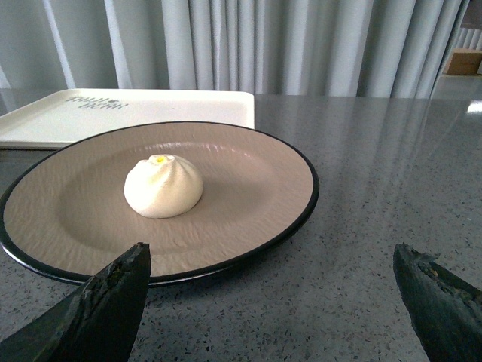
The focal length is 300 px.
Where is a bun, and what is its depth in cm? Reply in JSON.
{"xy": [163, 186], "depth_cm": 21.1}
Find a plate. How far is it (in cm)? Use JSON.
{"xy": [248, 173], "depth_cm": 27.2}
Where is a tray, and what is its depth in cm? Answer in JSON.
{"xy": [129, 113], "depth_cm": 52.1}
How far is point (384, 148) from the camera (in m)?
0.402
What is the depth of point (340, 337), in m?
0.168
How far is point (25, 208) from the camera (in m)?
0.194
